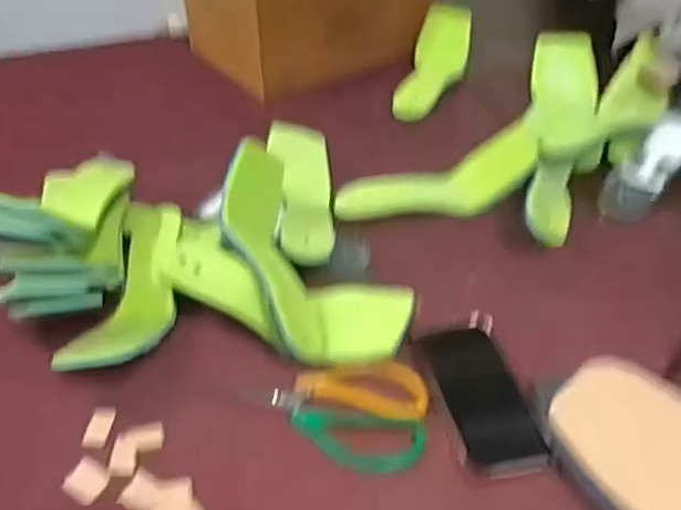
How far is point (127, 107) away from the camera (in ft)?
3.625

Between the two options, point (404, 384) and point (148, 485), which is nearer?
point (148, 485)

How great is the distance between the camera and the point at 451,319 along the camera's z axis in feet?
2.013

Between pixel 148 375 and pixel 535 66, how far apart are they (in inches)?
26.51

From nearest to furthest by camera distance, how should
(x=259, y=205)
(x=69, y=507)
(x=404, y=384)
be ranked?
(x=69, y=507)
(x=404, y=384)
(x=259, y=205)

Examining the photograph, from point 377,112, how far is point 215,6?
1.108 feet

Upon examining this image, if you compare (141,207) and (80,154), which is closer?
(141,207)

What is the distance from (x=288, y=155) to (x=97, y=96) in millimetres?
485

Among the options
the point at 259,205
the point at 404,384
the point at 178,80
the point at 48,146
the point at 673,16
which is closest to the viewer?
the point at 404,384

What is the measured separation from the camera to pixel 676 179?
0.770 metres

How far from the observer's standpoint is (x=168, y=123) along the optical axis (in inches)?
46.02

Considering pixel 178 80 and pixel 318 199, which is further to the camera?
pixel 178 80

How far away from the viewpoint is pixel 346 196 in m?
0.764

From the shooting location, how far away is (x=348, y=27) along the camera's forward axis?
956mm

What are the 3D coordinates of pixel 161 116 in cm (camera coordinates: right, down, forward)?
(-32.9, -25.4, 115.5)

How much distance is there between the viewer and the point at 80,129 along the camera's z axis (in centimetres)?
103.7

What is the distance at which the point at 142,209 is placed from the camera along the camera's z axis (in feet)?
2.369

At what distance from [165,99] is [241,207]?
0.626 meters

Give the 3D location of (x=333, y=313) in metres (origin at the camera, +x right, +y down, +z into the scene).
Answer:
(-0.008, 0.055, 0.610)

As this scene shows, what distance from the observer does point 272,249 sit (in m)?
0.625

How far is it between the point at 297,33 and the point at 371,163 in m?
0.234

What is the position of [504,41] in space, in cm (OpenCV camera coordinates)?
(31.0, -41.1, 128.0)

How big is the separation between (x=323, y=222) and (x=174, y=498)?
320mm
